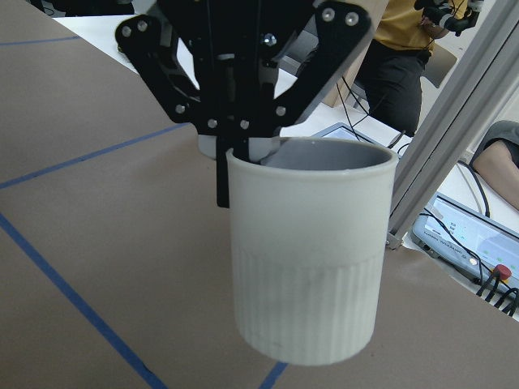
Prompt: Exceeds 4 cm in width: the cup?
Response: yes

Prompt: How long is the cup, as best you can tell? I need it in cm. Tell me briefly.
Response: About 13.5 cm.

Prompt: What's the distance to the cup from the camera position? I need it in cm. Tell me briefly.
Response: 18.2 cm or so.

